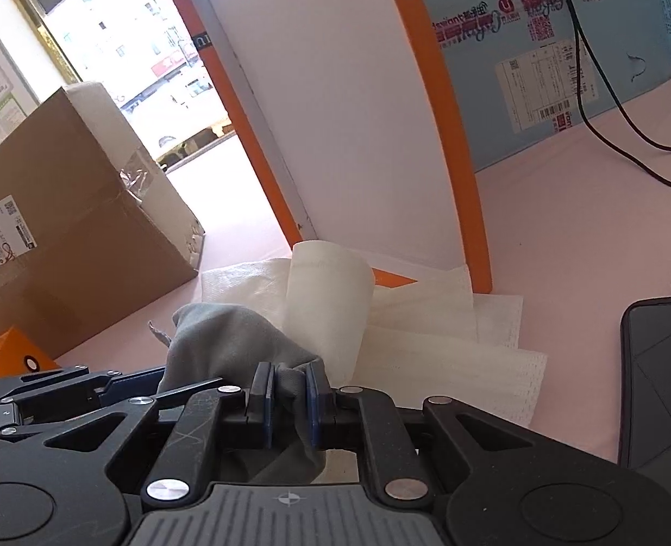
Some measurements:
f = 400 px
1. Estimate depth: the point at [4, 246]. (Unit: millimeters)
384 mm.
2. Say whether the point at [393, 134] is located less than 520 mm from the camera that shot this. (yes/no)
Yes.
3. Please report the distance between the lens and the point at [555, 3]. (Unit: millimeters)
291 mm.
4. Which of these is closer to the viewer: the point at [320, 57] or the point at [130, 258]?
The point at [320, 57].
